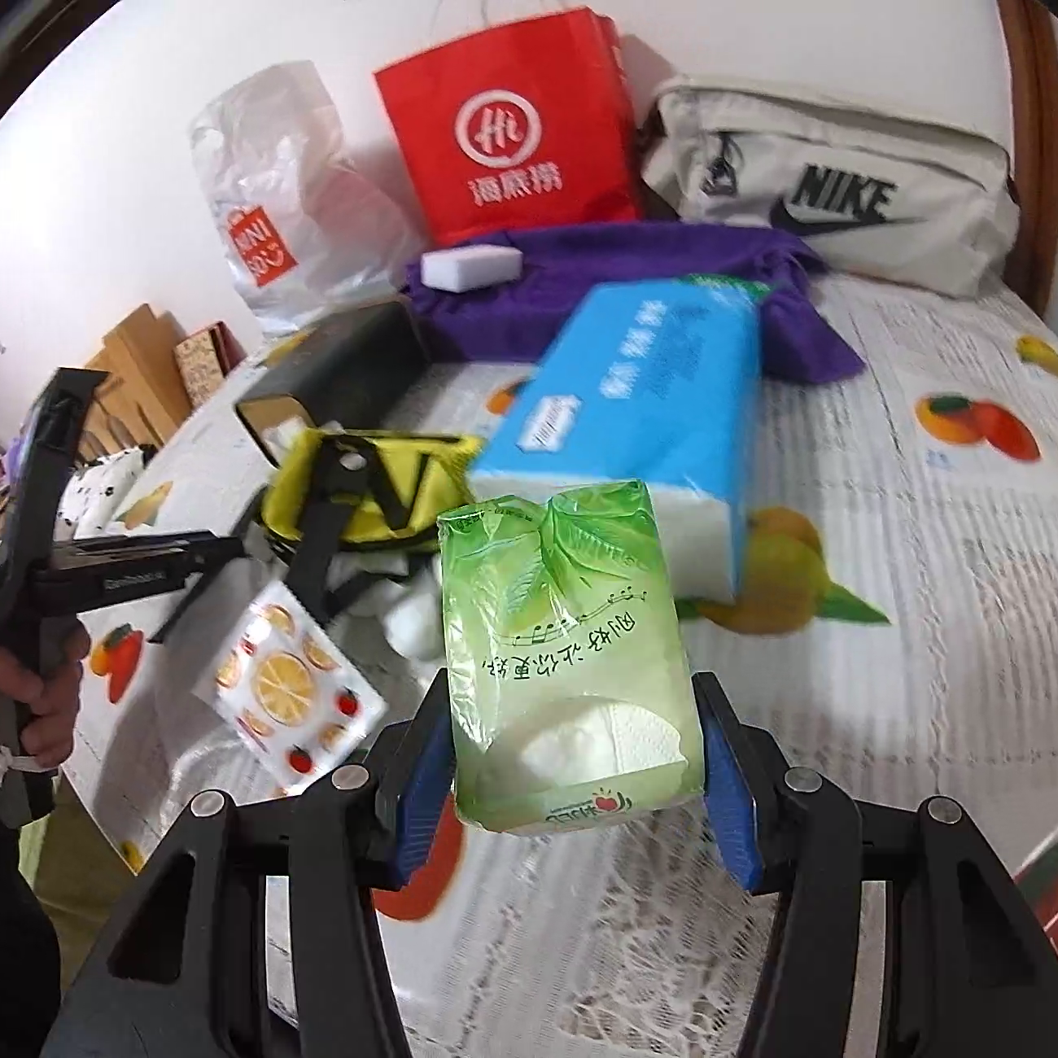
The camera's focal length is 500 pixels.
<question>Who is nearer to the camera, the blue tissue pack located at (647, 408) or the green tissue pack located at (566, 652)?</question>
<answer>The green tissue pack.</answer>
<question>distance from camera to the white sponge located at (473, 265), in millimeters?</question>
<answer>378 millimeters.</answer>
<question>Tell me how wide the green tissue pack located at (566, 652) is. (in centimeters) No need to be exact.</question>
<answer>5 centimeters.</answer>
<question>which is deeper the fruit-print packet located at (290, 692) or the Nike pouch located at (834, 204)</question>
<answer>The Nike pouch.</answer>
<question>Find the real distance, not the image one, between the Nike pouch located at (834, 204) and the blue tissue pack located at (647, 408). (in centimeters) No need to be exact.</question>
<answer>34 centimeters.</answer>
